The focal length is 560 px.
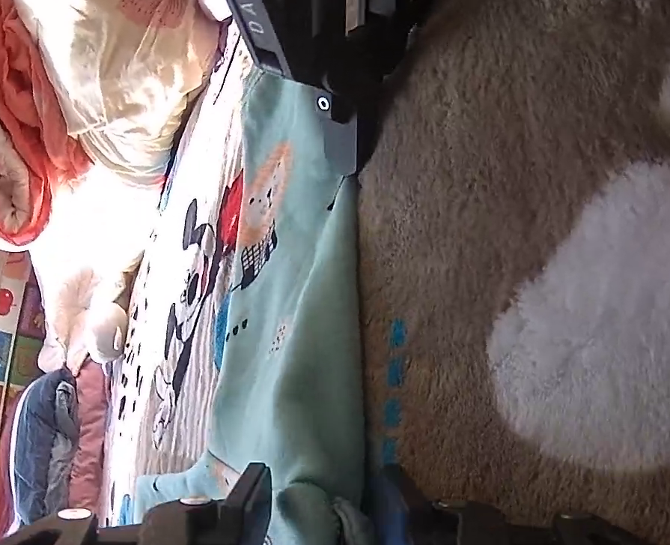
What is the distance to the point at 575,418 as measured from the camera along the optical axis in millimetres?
109

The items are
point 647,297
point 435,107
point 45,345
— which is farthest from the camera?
point 45,345

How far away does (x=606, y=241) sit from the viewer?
0.113 m

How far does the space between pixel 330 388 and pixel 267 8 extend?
0.389 ft

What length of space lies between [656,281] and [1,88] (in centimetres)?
97.0

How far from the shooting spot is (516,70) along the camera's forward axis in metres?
0.151

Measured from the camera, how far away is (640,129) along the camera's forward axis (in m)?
0.109

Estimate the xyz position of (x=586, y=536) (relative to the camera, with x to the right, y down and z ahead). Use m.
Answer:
(0.042, 0.042, 0.077)

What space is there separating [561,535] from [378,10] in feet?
0.598

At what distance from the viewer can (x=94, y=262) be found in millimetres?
1105

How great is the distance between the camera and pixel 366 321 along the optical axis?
19.4 centimetres

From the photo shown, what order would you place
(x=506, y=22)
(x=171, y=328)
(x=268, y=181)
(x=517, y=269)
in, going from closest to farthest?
(x=517, y=269), (x=506, y=22), (x=268, y=181), (x=171, y=328)

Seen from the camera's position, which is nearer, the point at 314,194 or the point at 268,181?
the point at 314,194

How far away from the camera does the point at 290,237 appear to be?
25.5 centimetres

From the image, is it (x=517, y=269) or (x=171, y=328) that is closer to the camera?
(x=517, y=269)

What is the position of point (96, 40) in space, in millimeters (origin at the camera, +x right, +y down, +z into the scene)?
(-319, -325, 667)

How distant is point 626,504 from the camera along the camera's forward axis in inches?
3.61

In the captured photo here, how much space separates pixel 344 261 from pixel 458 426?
0.086 m

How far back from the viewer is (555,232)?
127 millimetres

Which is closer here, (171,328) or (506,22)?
(506,22)

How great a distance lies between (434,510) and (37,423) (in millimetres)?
1377

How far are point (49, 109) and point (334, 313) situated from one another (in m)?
0.788

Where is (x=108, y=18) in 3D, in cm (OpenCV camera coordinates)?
(-29.7, -35.1, 65.5)
